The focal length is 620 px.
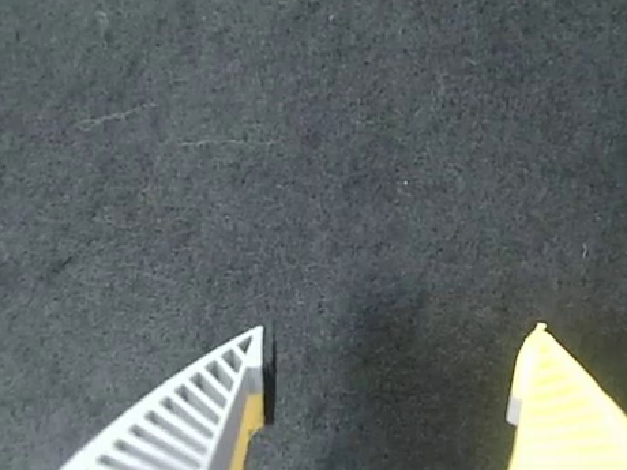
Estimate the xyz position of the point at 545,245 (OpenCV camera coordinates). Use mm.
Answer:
(57, 3, 153)

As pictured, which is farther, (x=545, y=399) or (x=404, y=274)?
(x=404, y=274)

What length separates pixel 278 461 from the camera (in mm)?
151

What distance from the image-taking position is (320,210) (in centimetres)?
15.9

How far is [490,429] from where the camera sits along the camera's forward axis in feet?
0.487

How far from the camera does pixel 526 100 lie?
15.8 centimetres

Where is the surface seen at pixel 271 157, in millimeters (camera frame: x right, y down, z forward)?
(-11, -20, 162)

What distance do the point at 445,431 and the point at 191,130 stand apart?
10.0 centimetres

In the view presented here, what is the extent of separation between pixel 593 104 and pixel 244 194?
0.090 m

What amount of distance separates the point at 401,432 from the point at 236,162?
8.0cm

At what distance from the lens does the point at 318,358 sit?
0.154 metres

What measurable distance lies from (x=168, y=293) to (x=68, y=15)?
0.083 m

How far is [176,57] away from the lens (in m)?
0.168

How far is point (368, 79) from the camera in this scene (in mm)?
163

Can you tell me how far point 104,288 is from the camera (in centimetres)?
16.1

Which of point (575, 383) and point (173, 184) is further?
point (173, 184)

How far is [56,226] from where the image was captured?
0.539 ft

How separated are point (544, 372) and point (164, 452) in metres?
0.069

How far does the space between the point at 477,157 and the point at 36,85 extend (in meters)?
0.120

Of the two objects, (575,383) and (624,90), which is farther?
(624,90)

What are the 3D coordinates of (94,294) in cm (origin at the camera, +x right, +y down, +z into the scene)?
(-5.7, 1.6, 16.1)
